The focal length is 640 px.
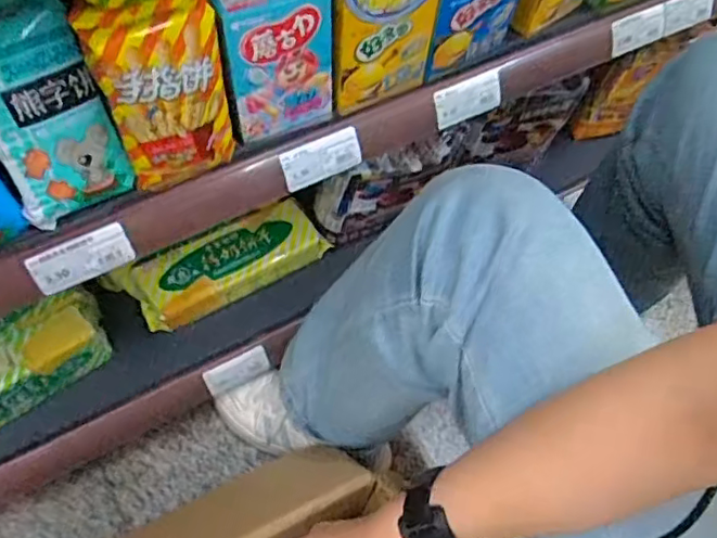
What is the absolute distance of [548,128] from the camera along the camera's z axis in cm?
87.5

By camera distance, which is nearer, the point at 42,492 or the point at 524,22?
the point at 524,22

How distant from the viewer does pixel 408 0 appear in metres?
0.515

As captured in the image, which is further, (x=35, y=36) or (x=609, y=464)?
(x=35, y=36)

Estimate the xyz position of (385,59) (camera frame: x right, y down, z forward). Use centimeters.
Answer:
(2.4, -18.5, 56.9)

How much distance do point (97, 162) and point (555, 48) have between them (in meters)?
0.478

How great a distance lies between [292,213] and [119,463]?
39.3 centimetres

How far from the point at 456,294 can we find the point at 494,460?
0.365ft

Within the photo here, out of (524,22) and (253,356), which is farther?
(253,356)

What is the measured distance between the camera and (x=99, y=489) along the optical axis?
2.687 feet

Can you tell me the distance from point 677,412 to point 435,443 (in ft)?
1.898

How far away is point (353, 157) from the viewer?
0.620 meters

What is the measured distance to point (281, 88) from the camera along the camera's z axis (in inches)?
21.28

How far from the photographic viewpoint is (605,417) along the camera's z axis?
0.343m

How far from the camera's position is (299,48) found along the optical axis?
51.4 cm

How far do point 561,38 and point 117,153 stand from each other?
47.0 centimetres

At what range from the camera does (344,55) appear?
1.792 ft

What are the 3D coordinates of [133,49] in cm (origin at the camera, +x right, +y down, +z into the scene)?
(-15.1, -14.7, 43.6)

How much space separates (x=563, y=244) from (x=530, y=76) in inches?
13.11

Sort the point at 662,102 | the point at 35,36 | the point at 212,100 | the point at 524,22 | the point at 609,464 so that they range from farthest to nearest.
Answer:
the point at 524,22
the point at 662,102
the point at 212,100
the point at 35,36
the point at 609,464

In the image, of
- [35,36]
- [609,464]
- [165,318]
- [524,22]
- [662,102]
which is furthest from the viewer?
[165,318]

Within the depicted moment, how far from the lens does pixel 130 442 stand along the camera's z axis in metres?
0.848

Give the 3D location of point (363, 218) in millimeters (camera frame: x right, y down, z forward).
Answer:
(7, -65, 825)
